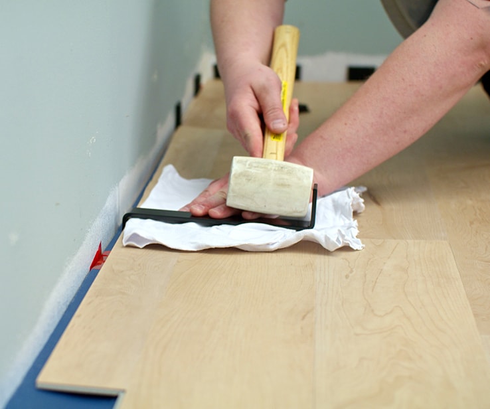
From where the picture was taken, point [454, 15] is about 1.45 m away.
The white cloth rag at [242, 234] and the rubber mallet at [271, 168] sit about 0.10 m from each other.
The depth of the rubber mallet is 1.39 m.
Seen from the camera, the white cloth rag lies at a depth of 1.38 m.
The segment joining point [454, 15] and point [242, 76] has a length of 0.34 m.
